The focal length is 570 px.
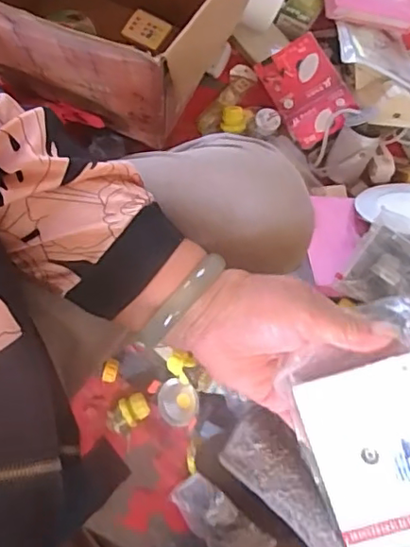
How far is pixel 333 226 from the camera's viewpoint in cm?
84.4

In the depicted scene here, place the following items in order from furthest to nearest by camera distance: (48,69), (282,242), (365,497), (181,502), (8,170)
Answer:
(181,502), (48,69), (282,242), (365,497), (8,170)

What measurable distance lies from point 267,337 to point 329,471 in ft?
0.27

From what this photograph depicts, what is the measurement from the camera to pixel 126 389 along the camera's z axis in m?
0.84

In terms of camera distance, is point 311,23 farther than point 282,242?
Yes

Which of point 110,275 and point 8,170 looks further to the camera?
point 110,275

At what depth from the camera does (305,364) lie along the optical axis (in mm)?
387

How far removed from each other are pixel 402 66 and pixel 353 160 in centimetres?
17.6

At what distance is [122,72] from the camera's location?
22.50 inches

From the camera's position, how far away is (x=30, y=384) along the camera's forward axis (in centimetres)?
50.9

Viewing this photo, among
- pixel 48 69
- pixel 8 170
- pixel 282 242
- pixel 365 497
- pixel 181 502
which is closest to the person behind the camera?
pixel 8 170

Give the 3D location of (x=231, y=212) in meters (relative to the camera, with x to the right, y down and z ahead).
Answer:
(0.018, -0.045, 0.409)

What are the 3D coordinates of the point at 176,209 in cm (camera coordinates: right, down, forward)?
(-2.1, -4.7, 40.4)

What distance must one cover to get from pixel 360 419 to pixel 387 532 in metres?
0.06

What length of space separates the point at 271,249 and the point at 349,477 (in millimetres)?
143

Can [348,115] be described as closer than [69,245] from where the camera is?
No

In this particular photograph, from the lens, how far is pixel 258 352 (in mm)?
385

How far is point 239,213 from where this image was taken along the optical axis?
0.41m

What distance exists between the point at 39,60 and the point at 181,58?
17.0 cm

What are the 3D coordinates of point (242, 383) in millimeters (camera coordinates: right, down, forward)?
(21, 64, 385)

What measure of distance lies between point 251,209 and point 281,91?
52.2 centimetres

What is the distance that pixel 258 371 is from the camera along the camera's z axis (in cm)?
38.8

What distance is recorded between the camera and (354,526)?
1.211 feet
